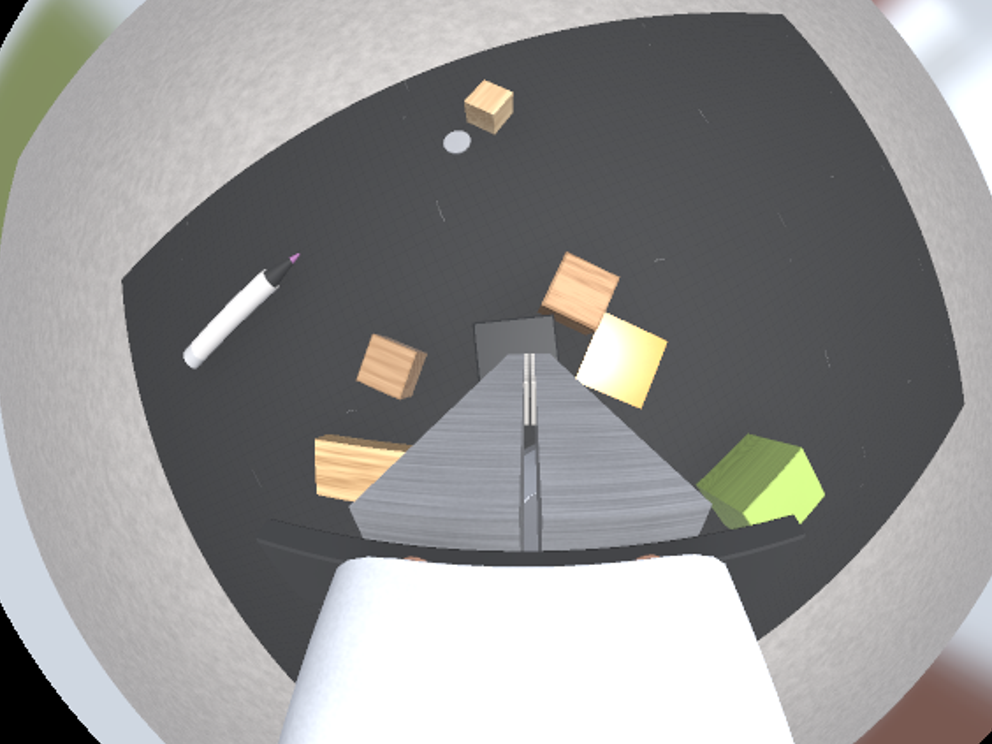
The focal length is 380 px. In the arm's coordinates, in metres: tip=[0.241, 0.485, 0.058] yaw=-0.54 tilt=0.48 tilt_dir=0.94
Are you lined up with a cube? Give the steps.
Cube: at (514, 340)
Spot straight below the gripper: (523, 370)
Gap right in the image ≈ -0.004 m
Gap up in the image ≈ 0.015 m
Image right, in the arm's axes = (cos(yaw), sin(yaw)) = (cos(-0.54), sin(-0.54)) = (0.858, -0.514)
Image up, in the arm's axes = (-sin(yaw), cos(yaw)) = (0.514, 0.858)
Move = gap right · image right + gap up · image up = -0.004 · (0.858, -0.514) + 0.015 · (0.514, 0.858) = (0.004, 0.015) m
Target = tip + move = (0.241, 0.485) + (0.004, 0.015) = (0.245, 0.500) m
Length of the move = √(0.004² + 0.015²) = 0.016 m
Lined up (within 0.02 m)? 0.016 < 0.02, so yes
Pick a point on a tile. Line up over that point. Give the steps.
Tile: at (621, 361)
Spot straight below the gripper: (523, 370)
Gap right in the image ≈ 0.063 m
Gap up in the image ≈ 0.004 m
Image right, in the arm's axes = (cos(yaw), sin(yaw)) = (cos(-0.54), sin(-0.54)) = (0.858, -0.514)
Image up, in the arm's axes = (-sin(yaw), cos(yaw)) = (0.514, 0.858)
Move = gap right · image right + gap up · image up = 0.063 · (0.858, -0.514) + 0.004 · (0.514, 0.858) = (0.056, -0.029) m
Target = tip + move = (0.241, 0.485) + (0.056, -0.029) = (0.297, 0.456) m
Length of the move = √(0.056² + (-0.029)²) = 0.063 m
Lined up to begin with (within 0.02 m)? 0.063 ≥ 0.02, so no
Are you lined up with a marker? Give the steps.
Marker: at (236, 312)
Spot straight below the gripper: (523, 370)
Gap right in the image ≈ -0.204 m
Gap up in the image ≈ 0.034 m
Image right, in the arm's axes = (cos(yaw), sin(yaw)) = (cos(-0.54), sin(-0.54)) = (0.858, -0.514)
Image up, in the arm's axes = (-sin(yaw), cos(yaw)) = (0.514, 0.858)
Move = gap right · image right + gap up · image up = -0.204 · (0.858, -0.514) + 0.034 · (0.514, 0.858) = (-0.158, 0.134) m
Target = tip + move = (0.241, 0.485) + (-0.158, 0.134) = (0.083, 0.619) m
Length of the move = √((-0.158)² + 0.134²) = 0.207 m
Lined up (within 0.02 m)? 0.207 ≥ 0.02, so no
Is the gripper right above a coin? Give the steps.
Coin: at (456, 141)
Spot straight below the gripper: (523, 370)
Gap right in the image ≈ -0.049 m
Gap up in the image ≈ 0.160 m
Image right, in the arm's axes = (cos(yaw), sin(yaw)) = (cos(-0.54), sin(-0.54)) = (0.858, -0.514)
Image up, in the arm's axes = (-sin(yaw), cos(yaw)) = (0.514, 0.858)
Move = gap right · image right + gap up · image up = -0.049 · (0.858, -0.514) + 0.160 · (0.514, 0.858) = (0.040, 0.162) m
Target = tip + move = (0.241, 0.485) + (0.040, 0.162) = (0.281, 0.647) m
Length of the move = √(0.040² + 0.162²) = 0.167 m
Lined up (within 0.02 m)? 0.167 ≥ 0.02, so no
